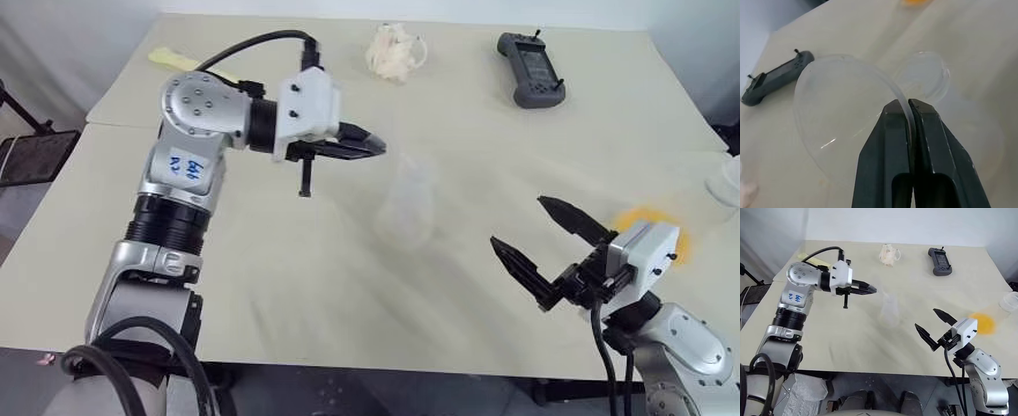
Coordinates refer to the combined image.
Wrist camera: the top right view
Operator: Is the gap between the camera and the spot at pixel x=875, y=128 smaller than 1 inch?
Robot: No
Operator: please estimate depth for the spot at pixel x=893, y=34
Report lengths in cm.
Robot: Somewhere near 42.3 centimetres.
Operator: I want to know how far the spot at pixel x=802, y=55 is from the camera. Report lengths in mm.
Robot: About 518 millimetres.
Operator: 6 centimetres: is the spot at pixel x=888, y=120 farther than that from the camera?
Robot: Yes
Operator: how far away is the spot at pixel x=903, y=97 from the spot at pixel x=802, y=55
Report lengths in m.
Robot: Roughly 0.483 metres.
